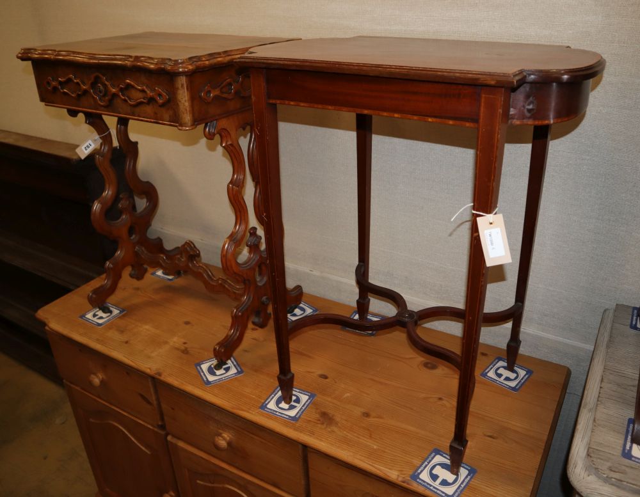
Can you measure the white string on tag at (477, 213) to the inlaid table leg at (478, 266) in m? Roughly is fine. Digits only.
0.1
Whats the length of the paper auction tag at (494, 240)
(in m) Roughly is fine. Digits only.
0.1
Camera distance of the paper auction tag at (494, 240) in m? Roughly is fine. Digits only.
1.5
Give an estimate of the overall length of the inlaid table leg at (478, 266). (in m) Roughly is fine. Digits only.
0.7
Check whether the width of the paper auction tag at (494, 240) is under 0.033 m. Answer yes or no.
no
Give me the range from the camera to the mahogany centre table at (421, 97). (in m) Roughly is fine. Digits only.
1.5
